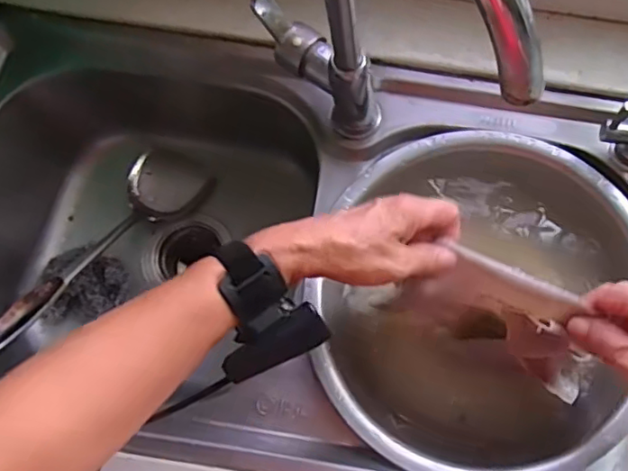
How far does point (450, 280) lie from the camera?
1.438ft

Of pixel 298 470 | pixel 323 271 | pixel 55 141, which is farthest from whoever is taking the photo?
pixel 55 141

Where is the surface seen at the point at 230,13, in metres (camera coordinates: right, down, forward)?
(-0.080, -0.228, 0.605)

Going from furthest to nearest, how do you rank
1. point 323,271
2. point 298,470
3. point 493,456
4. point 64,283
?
point 64,283 → point 493,456 → point 298,470 → point 323,271

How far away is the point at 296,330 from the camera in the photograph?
396 mm

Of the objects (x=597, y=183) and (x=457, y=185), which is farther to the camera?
(x=457, y=185)

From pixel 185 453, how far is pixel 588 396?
0.364m

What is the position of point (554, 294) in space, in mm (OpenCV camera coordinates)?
(177, 43, 401)

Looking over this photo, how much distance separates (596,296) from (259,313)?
9.11 inches

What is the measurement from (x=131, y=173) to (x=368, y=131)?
0.337 meters

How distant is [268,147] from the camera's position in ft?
2.479

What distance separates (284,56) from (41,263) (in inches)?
16.00

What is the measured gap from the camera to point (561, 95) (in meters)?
0.552

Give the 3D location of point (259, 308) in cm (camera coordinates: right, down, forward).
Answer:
(-3.1, 4.6, 38.1)

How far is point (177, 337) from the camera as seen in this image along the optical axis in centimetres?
34.6

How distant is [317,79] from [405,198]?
174 mm

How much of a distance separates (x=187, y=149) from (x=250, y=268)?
1.448ft

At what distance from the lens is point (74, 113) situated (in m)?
0.710

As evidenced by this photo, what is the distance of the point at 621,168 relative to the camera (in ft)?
1.754

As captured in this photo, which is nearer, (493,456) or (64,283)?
(493,456)

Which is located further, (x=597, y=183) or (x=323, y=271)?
(x=597, y=183)

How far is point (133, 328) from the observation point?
1.124ft

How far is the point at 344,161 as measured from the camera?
591 mm
